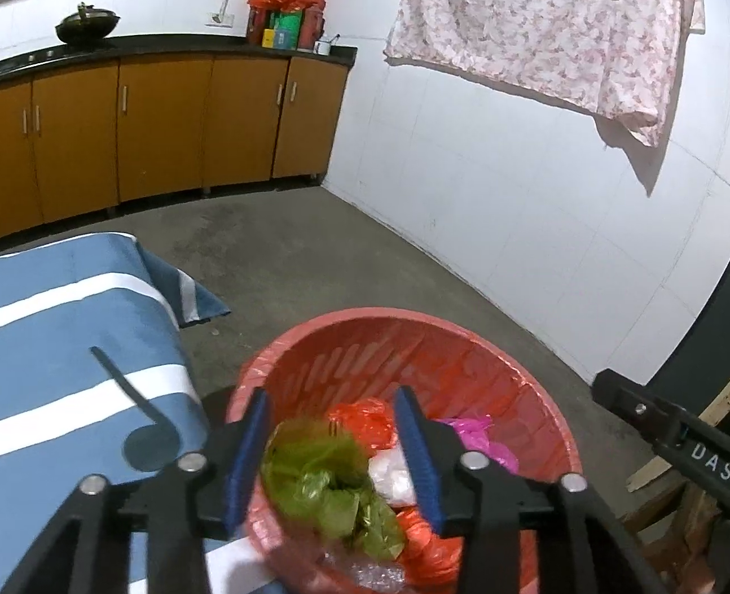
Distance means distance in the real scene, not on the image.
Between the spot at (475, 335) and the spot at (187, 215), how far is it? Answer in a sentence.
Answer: Between the spot at (187, 215) and the spot at (475, 335), the distance is 143.5 centimeters.
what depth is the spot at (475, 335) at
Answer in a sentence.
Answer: The estimated depth of the spot at (475, 335) from the camera is 32.9 centimeters.
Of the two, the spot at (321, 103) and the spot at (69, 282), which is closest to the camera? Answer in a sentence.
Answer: The nearer to the camera, of the spot at (321, 103) and the spot at (69, 282), is the spot at (69, 282).
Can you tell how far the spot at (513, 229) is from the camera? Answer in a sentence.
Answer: The spot at (513, 229) appears at a camera distance of 124.0 centimeters.
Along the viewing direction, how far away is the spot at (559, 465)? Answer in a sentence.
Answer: The range from the camera to the spot at (559, 465) is 23.2 centimeters.
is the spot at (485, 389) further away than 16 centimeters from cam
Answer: yes
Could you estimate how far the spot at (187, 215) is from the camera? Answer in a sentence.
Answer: Relative to the camera, the spot at (187, 215) sits at a depth of 137.6 centimeters.
